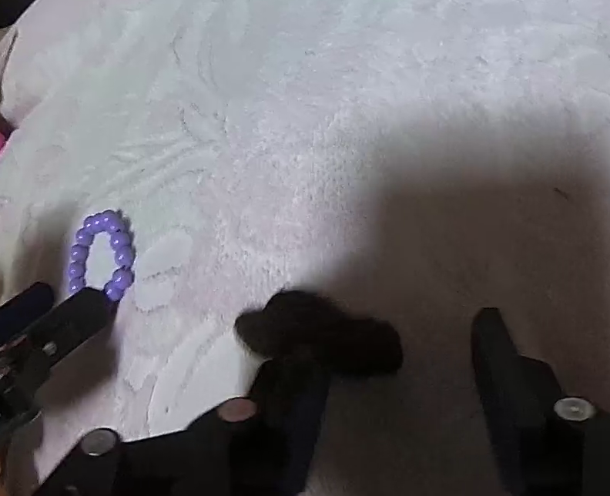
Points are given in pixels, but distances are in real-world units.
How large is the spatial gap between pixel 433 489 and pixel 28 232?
1.097 feet

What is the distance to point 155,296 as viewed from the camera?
195 millimetres

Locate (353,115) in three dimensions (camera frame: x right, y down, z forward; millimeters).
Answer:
(18, -51, 177)

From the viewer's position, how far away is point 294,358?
104mm

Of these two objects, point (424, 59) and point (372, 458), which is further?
point (424, 59)

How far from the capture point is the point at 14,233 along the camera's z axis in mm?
364

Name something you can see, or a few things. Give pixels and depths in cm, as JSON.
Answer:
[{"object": "black hair scrunchie", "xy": [322, 333], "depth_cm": 13.2}]

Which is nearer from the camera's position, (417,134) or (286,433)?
(286,433)

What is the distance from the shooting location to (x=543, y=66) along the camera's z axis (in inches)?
5.46

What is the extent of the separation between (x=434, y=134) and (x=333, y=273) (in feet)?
0.19

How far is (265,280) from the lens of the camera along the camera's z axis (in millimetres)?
167

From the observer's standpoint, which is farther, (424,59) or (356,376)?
(424,59)

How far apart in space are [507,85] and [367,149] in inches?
2.17

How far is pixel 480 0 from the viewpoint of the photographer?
0.17 meters

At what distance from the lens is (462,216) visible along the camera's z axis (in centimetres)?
13.6

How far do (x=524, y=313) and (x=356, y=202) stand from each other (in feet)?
0.23

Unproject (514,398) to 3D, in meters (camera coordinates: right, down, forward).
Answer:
(0.040, 0.031, 0.084)

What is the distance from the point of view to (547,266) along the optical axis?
0.12 metres
